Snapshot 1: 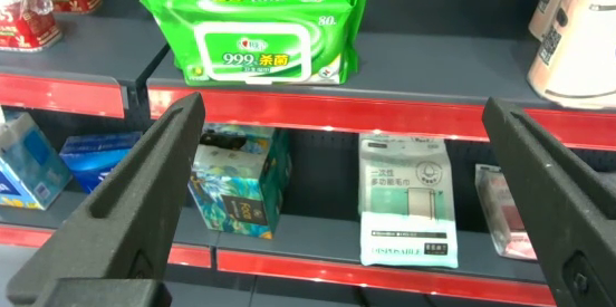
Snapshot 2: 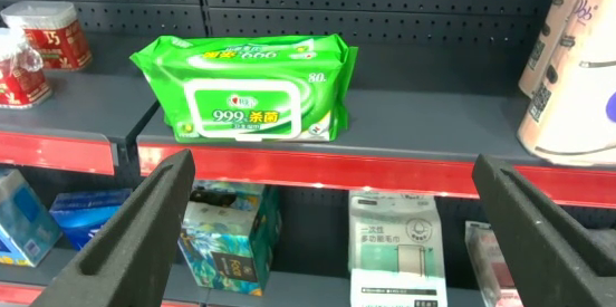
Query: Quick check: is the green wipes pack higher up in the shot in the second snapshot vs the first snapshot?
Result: no
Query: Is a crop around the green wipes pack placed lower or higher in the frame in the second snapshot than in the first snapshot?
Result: lower
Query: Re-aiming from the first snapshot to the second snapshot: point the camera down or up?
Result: up
